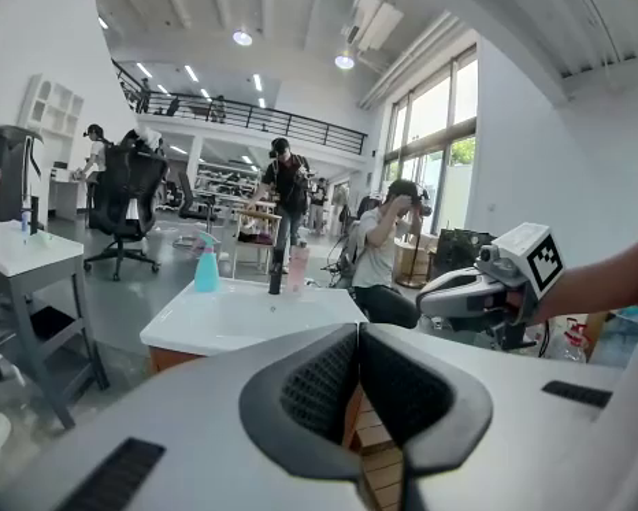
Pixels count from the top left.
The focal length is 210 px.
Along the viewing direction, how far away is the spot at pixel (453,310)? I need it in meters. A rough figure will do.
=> 0.20 meters
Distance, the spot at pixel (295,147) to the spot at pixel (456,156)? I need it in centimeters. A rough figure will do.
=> 493 centimeters
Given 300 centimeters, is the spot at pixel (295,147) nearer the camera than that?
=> no
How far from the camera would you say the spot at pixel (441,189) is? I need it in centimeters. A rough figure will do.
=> 333 centimeters
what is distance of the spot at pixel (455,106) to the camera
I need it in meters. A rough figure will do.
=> 2.86 meters
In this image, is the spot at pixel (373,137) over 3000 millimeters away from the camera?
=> yes
